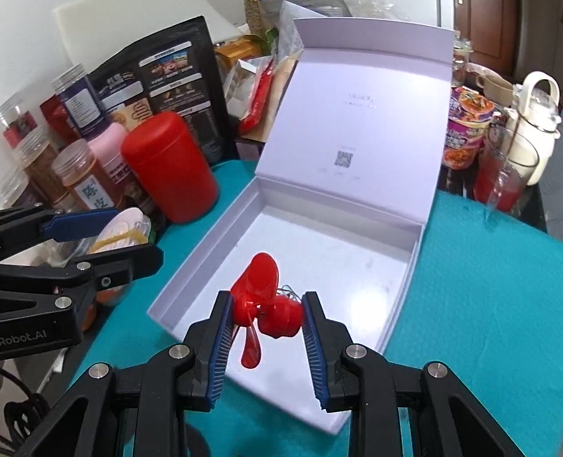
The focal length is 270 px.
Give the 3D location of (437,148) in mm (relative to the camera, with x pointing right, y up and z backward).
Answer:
(175, 89, -262)

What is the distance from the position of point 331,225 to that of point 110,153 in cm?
32.6

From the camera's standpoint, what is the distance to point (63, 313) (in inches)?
2.77

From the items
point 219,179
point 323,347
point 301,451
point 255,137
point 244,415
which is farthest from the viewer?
point 219,179

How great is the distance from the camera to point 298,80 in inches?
13.75

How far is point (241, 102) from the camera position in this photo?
1.323 feet

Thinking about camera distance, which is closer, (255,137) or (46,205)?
(46,205)

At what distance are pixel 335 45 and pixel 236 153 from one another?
250 mm

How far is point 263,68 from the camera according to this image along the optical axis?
39.8cm

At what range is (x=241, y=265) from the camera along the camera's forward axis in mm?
339

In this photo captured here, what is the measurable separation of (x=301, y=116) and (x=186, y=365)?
33.1 cm

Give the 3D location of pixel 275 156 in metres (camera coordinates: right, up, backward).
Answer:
(-0.008, 0.093, -0.346)

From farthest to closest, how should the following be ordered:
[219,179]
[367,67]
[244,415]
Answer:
[219,179]
[367,67]
[244,415]

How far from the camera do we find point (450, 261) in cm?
28.3

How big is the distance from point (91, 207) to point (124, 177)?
0.267ft

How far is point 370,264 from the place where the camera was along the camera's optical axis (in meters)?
0.31

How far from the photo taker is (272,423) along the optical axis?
217 mm

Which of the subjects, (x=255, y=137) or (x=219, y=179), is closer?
(x=255, y=137)

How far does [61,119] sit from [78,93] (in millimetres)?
100

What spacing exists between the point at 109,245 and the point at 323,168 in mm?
244

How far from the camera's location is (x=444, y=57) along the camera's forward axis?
255mm

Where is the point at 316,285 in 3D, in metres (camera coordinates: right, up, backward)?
(0.040, -0.065, -0.304)

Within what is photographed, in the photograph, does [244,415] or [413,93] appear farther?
[413,93]
